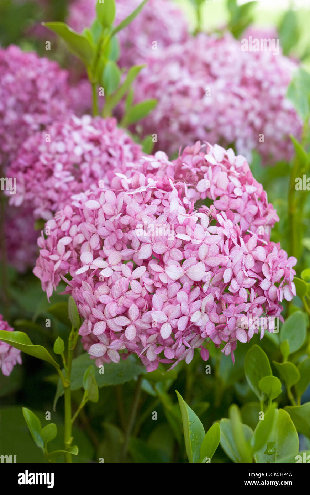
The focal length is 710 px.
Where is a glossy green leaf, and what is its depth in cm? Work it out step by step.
Pixel: (191, 430)
Edge pixels: (176, 390), (198, 462)
Size in pixels = sqrt((198 - 176)^2 + (462 - 390)^2) = 75 px
True size ≈ 3.5 cm
Distance from the camera = focal length * true size / size in pixels = 710 * 3.5 / 75 = 33.1 cm
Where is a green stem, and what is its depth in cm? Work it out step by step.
Pixel: (68, 394)
Edge pixels: (66, 462), (72, 328)
Size in pixels = sqrt((72 - 66)^2 + (462 - 328)^2) = 134 px
True size ≈ 6.4 cm
Distance from the camera = focal length * true size / size in pixels = 710 * 6.4 / 134 = 33.9 cm
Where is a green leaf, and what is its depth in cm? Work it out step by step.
Pixel: (101, 379)
Edge pixels: (59, 380), (141, 366)
Size in pixels = sqrt((141 - 59)^2 + (380 - 366)^2) = 83 px
True size ≈ 4.4 cm
Distance from the camera = focal length * true size / size in pixels = 710 * 4.4 / 83 = 37.6 cm
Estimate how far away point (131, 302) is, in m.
0.321
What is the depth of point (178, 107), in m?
0.503
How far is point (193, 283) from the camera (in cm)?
32.5
